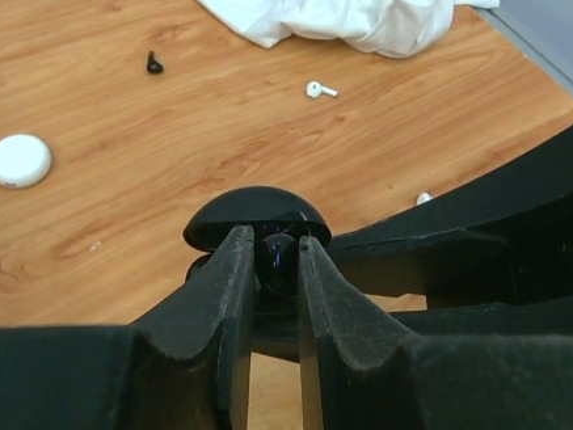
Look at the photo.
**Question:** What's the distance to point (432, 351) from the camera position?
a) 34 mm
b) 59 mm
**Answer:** a

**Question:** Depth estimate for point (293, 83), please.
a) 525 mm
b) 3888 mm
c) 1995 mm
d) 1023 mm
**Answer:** a

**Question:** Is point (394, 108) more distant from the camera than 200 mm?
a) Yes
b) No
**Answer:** a

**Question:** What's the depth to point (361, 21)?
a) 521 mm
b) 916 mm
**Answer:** a

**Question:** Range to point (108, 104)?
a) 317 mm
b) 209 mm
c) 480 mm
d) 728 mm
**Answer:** c

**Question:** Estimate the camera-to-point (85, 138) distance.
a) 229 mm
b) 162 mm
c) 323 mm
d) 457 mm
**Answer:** d

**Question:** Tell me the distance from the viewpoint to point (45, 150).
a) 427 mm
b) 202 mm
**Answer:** a

